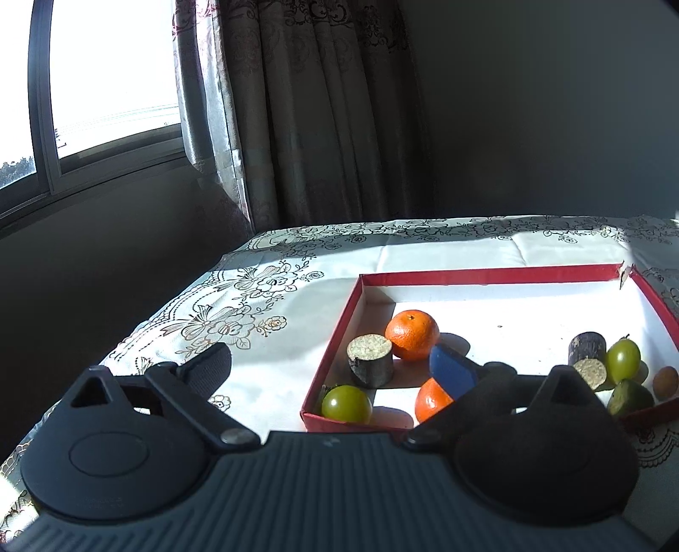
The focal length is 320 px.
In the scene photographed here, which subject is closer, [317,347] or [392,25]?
[317,347]

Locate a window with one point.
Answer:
(102,85)

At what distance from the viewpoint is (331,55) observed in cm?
70.8

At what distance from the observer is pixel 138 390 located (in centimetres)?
8.1

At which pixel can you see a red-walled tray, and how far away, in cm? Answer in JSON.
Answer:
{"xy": [475, 274], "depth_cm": 29.5}

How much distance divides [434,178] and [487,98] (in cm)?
40.2

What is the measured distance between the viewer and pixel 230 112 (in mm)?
577

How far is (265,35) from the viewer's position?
559 mm

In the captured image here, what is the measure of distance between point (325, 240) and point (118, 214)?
491 millimetres

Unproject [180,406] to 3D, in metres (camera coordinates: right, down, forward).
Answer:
(-0.039, 0.036, 0.070)

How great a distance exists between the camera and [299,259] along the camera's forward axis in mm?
480

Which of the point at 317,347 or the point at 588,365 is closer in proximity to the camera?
the point at 588,365

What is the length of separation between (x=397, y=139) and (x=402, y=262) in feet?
2.59

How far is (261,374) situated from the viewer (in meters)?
0.26

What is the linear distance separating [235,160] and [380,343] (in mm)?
541

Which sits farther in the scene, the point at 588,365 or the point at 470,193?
the point at 470,193

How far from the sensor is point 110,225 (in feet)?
1.94

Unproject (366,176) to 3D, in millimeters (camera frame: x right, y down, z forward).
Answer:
(103, -270, 893)

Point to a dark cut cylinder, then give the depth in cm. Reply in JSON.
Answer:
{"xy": [369, 360], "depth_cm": 21.1}

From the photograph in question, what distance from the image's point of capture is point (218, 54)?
0.53 m
